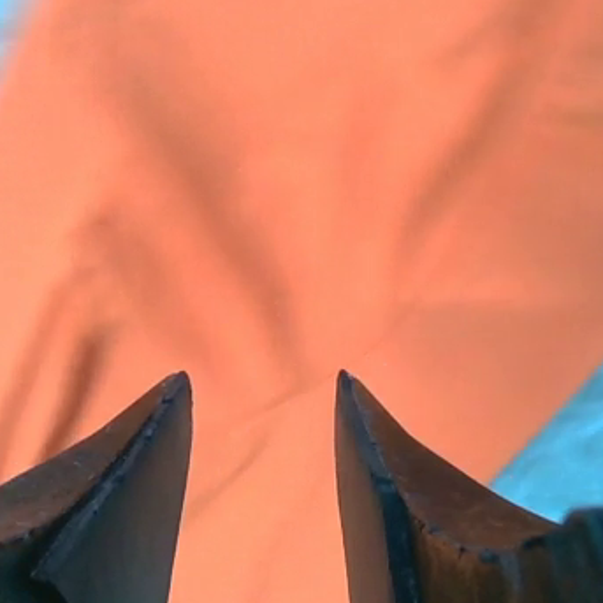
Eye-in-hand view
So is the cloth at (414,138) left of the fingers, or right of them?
Right
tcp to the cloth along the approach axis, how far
9.9 cm
